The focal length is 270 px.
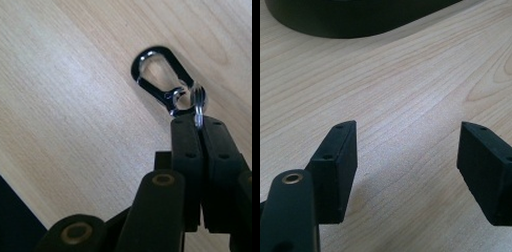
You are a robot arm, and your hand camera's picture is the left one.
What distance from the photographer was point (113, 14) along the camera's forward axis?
0.474 ft

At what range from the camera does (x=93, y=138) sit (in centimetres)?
15.0

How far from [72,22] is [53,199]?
0.320 feet

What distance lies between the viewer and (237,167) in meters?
0.073

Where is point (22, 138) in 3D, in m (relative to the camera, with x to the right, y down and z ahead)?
(-0.057, 0.007, 0.163)

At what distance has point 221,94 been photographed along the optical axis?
5.06 inches

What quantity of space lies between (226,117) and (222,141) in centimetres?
4.8

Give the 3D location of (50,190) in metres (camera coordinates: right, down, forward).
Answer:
(-0.041, 0.036, 0.159)

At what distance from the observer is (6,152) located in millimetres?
167

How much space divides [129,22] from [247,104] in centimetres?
7.4

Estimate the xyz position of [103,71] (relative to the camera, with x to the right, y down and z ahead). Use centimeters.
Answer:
(-1.1, -2.9, 14.7)

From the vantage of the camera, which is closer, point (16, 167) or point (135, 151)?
point (135, 151)

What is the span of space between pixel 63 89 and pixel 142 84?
0.146 feet

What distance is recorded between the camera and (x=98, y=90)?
0.149 m

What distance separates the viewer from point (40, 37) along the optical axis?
158mm

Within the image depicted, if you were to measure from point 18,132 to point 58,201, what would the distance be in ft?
0.147

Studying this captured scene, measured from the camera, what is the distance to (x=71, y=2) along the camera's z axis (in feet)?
0.497

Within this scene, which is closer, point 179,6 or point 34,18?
point 179,6

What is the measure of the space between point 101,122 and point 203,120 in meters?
0.062

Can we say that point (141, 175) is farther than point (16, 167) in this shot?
No

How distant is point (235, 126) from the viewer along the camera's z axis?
0.417ft
